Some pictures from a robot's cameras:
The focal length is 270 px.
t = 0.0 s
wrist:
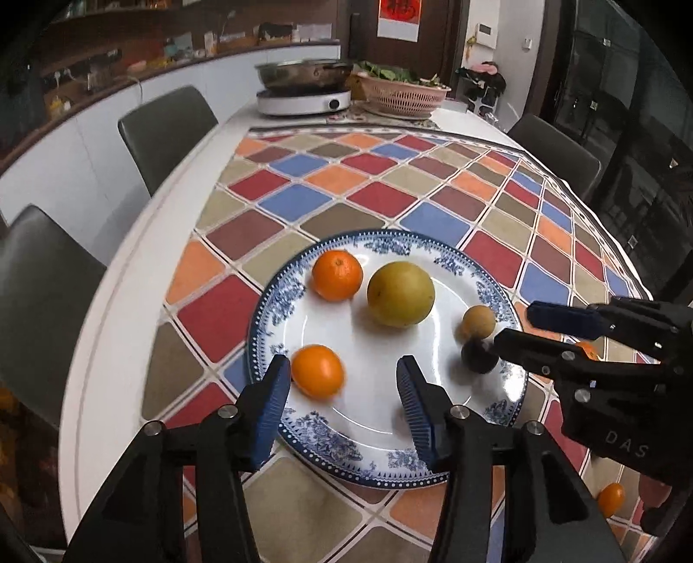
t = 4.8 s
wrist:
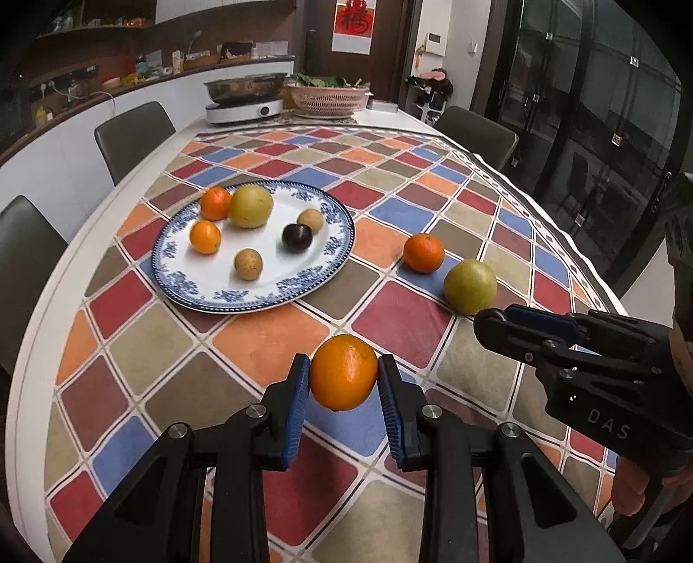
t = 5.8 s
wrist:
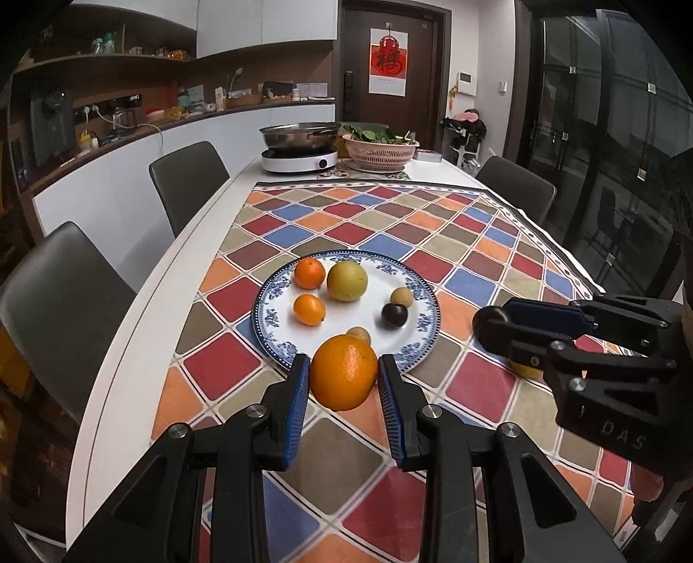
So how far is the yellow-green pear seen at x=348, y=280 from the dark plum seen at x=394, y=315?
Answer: About 7 centimeters
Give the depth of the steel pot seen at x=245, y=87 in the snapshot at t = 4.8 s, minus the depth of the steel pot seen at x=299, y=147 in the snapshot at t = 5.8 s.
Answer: -17 centimeters
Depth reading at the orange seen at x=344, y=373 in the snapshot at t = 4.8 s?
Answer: About 10 centimeters
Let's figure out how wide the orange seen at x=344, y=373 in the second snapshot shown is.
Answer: About 3 centimeters
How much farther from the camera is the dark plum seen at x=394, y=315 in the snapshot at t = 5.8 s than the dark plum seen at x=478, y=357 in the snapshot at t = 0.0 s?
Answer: 12 centimeters
